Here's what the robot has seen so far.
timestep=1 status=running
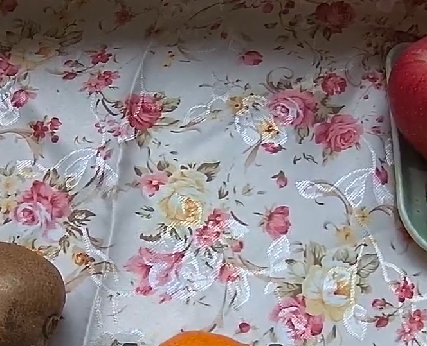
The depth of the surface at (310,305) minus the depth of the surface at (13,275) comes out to 46 mm.
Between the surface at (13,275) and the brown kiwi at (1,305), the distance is 13 mm.
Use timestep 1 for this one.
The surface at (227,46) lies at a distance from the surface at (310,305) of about 152 mm.
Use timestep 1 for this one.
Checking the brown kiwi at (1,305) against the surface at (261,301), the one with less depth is the brown kiwi at (1,305).
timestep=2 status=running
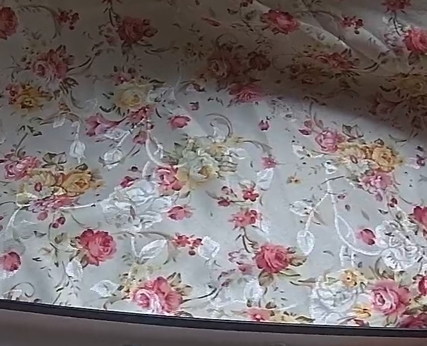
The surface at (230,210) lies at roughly 312 mm from the camera.
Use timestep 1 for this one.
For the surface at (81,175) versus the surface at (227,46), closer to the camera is the surface at (81,175).
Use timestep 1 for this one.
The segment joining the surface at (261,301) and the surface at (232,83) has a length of 118 mm.
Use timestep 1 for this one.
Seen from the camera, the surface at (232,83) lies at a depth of 260 mm.
